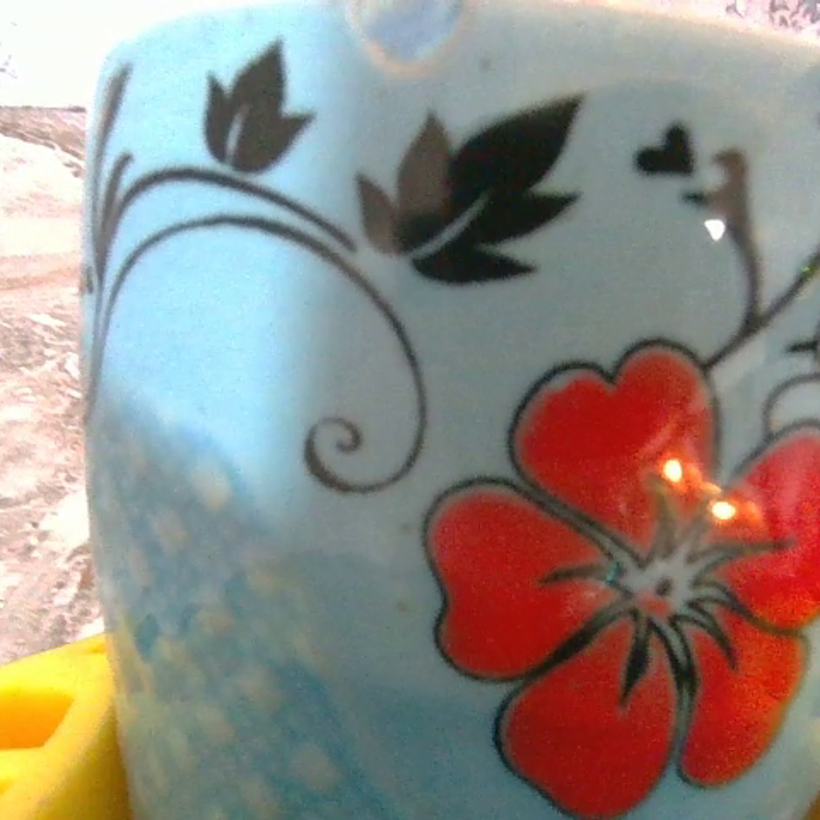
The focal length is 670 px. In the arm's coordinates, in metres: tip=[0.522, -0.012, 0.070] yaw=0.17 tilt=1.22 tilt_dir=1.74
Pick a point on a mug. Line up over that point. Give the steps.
Mug: pixel (492, 426)
Where the gripper would land: (458, 663)
Error right in the picture ≈ 0.002 m
Error up in the picture ≈ -0.006 m (measured parallel to the ground, though from here the point appears above the landing spot)
Picture right, in the arm's axes = (cos(yaw), sin(yaw)) = (cos(0.17), sin(0.17)) = (0.986, 0.169)
Picture up, in the arm's axes = (-sin(yaw), cos(yaw)) = (-0.169, 0.986)
Move = error right * picture right + error up * picture up = 0.002 * (0.986, 0.169) + (-0.006) * (-0.169, 0.986) = (0.003, -0.006) m
New position = tip + move = (0.522, -0.012) + (0.003, -0.006) = (0.525, -0.018) m
Distance to move = sqrt(0.003^2 + (-0.006)^2) = 0.007 m
Already lined up (within 0.02 m)? 0.007 < 0.02, so yes
